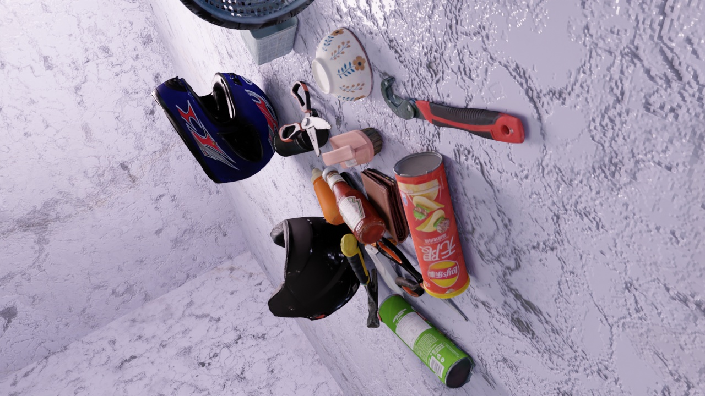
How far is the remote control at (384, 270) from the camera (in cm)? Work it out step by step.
Edges: (372, 245), (400, 294)
Real size across the line of sight ≈ 11.9 cm
Size in pixels = √((400 − 372)² + (294 − 245)²) = 56 px
Focal length ≈ 510 px
Distance = focal length × real size ÷ size in pixels = 510 × 11.9 ÷ 56 = 108.4 cm
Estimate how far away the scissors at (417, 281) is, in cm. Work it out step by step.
Edges: (385, 237), (466, 320)
Real size across the line of sight ≈ 21.5 cm
Size in pixels = √((466 − 385)² + (320 − 237)²) = 116 px
Distance = focal length × real size ÷ size in pixels = 510 × 21.5 ÷ 116 = 94.5 cm
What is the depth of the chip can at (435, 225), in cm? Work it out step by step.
Edges: (416, 152), (447, 298)
Real size across the line of sight ≈ 21.7 cm
Size in pixels = √((447 − 416)² + (298 − 152)²) = 149 px
Distance = focal length × real size ÷ size in pixels = 510 × 21.7 ÷ 149 = 74.3 cm
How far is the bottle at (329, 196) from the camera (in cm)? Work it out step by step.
Edges: (315, 168), (336, 225)
Real size across the line of sight ≈ 13.8 cm
Size in pixels = √((336 − 315)² + (225 − 168)²) = 61 px
Distance = focal length × real size ÷ size in pixels = 510 × 13.8 ÷ 61 = 115.4 cm
